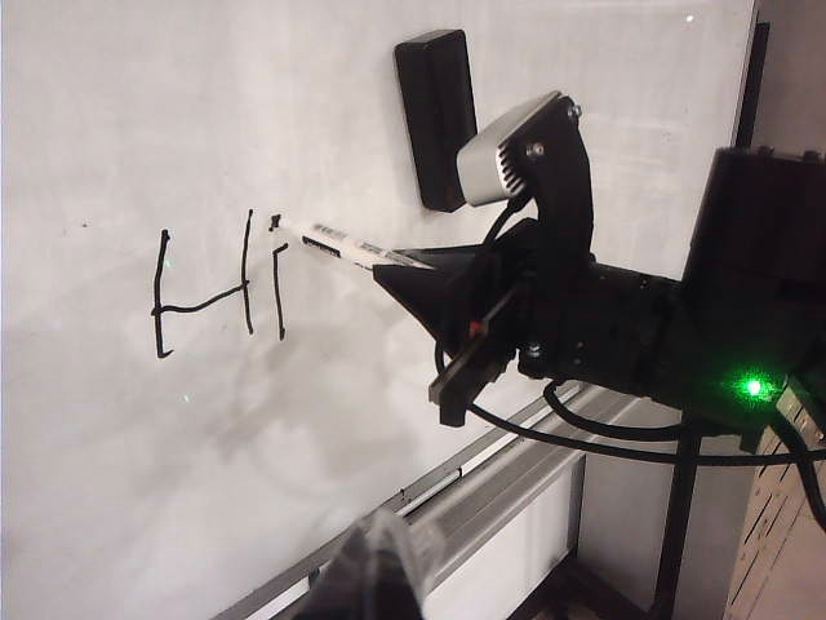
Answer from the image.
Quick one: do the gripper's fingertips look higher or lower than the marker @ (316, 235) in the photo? lower
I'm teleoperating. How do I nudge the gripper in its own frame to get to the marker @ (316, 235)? left: 0.059 m, down: 0.053 m, forward: 0.270 m
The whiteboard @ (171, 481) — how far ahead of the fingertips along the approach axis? 0.201 m
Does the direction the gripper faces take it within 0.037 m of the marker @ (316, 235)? no
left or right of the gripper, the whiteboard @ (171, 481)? left
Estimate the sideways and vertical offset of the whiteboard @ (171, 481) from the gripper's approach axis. left: 0.149 m, down: 0.189 m
